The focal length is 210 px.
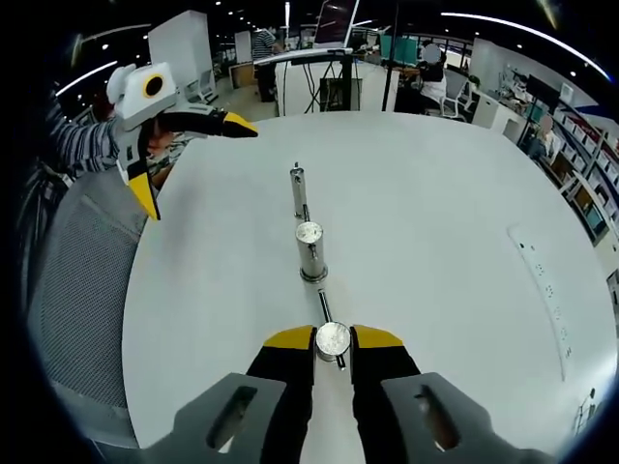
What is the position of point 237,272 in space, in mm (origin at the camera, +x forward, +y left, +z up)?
(199, 88, -37)

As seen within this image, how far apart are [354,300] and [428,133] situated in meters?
0.46

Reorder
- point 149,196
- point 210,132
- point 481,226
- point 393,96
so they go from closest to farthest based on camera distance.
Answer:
point 149,196 → point 210,132 → point 481,226 → point 393,96

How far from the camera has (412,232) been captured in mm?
229

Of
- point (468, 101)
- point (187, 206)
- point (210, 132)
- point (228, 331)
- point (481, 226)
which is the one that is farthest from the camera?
point (468, 101)

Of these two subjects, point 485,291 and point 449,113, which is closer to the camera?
point 485,291

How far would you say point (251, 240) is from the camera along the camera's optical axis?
223 millimetres

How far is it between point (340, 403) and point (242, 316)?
118 millimetres

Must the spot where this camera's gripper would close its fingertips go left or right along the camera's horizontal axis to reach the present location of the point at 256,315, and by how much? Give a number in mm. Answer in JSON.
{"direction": "left", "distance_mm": 64}

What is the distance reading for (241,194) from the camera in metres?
0.27

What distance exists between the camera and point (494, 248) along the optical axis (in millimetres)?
211

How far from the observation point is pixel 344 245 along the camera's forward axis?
8.61 inches

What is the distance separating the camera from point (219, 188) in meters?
0.28

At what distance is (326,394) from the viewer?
13.0 cm

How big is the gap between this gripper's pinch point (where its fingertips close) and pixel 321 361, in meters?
0.05

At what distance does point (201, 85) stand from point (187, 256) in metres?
3.54

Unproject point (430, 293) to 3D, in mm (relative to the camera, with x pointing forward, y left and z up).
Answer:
(182, -110, -58)

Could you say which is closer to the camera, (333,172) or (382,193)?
(382,193)

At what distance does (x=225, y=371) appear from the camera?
0.14m

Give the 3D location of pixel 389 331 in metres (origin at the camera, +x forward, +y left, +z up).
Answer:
(0.163, -0.060, -0.085)

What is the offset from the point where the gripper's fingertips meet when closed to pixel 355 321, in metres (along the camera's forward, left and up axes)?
(0.044, -0.025, -0.013)

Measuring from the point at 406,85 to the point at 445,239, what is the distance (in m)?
2.24

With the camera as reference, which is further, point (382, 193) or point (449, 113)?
point (449, 113)

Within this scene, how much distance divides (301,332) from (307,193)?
0.644ft

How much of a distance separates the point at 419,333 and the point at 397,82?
2142mm

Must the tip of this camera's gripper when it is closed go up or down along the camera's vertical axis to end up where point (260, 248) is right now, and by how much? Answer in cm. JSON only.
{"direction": "up", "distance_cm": 4.8}

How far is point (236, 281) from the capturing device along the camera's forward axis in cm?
19.2
